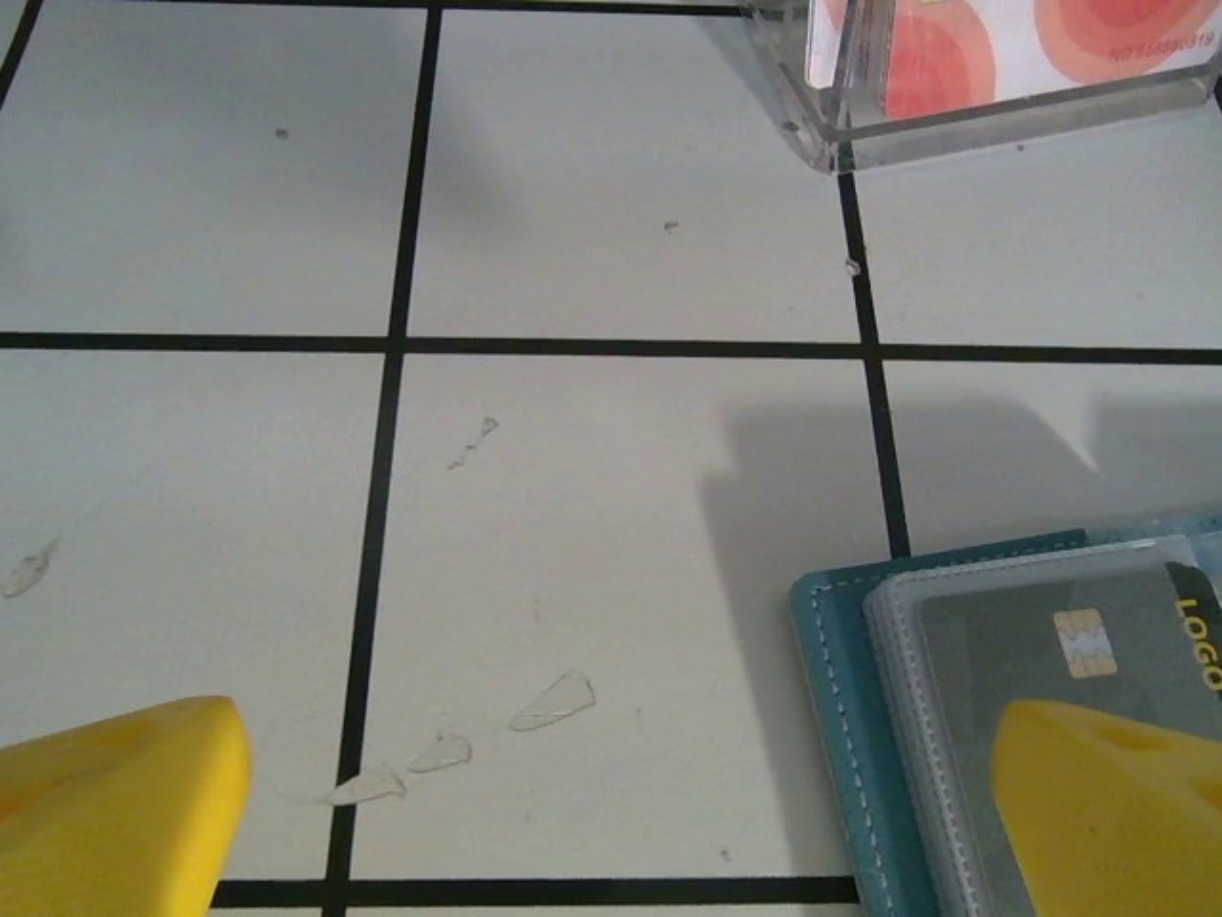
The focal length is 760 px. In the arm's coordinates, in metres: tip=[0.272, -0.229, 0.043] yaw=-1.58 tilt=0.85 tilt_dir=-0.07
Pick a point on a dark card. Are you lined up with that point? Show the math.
Dark card: pixel (1148, 640)
Going straight down, the gripper lands at: (601, 746)
Error right in the picture ≈ 0.093 m
Error up in the picture ≈ 0.017 m
Picture right, in the arm's axes = (cos(yaw), sin(yaw)) = (cos(-1.58), sin(-1.58)) = (-0.009, -1.000)
Picture up, in the arm's axes = (-sin(yaw), cos(yaw)) = (1.000, -0.009)
Move = error right * picture right + error up * picture up = 0.093 * (-0.009, -1.000) + 0.017 * (1.000, -0.009) = (0.016, -0.093) m
Target = tip + move = (0.272, -0.229) + (0.016, -0.093) = (0.288, -0.322) m
Length of the move = sqrt(0.016^2 + (-0.093)^2) = 0.094 m
Lined up (within 0.02 m)? 0.094 >= 0.02, so no
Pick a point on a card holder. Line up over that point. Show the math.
Card holder: pixel (841, 747)
Going straight down, the gripper lands at: (601, 746)
Error right in the picture ≈ 0.039 m
Error up in the picture ≈ -0.001 m
Picture right, in the arm's axes = (cos(yaw), sin(yaw)) = (cos(-1.58), sin(-1.58)) = (-0.009, -1.000)
Picture up, in the arm's axes = (-sin(yaw), cos(yaw)) = (1.000, -0.009)
Move = error right * picture right + error up * picture up = 0.039 * (-0.009, -1.000) + (-0.001) * (1.000, -0.009) = (-0.001, -0.039) m
Target = tip + move = (0.272, -0.229) + (-0.001, -0.039) = (0.271, -0.268) m
Length of the move = sqrt((-0.001)^2 + (-0.039)^2) = 0.039 m
Already lined up (within 0.02 m)? 0.039 >= 0.02, so no
